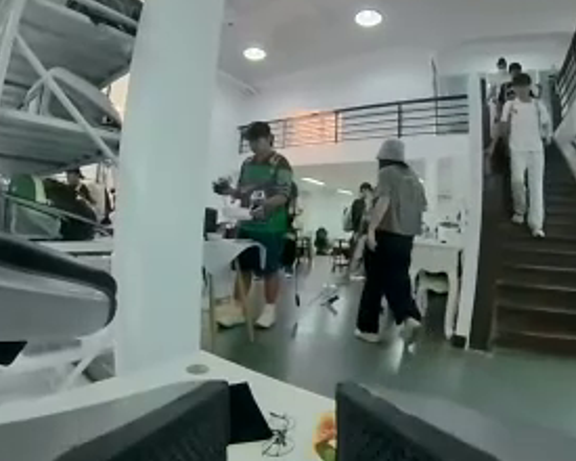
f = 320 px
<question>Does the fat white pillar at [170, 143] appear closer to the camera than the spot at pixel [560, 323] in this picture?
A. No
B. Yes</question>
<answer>B. Yes</answer>
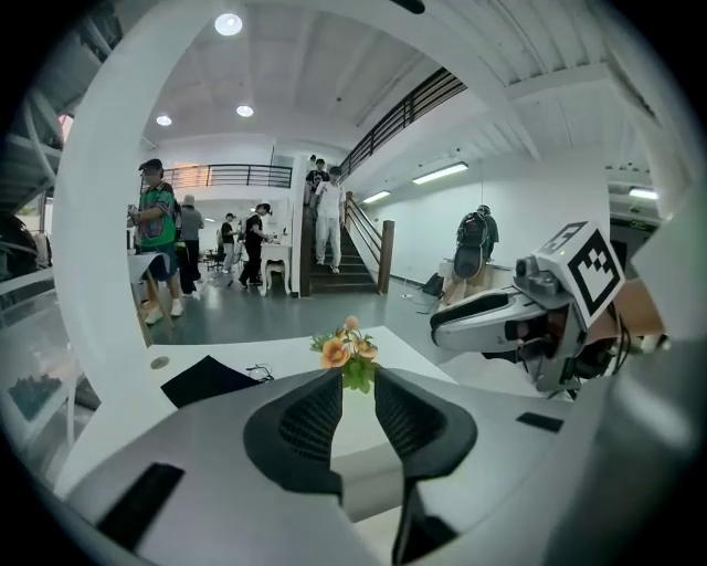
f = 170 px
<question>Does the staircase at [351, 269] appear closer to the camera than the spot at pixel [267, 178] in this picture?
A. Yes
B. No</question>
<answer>A. Yes</answer>
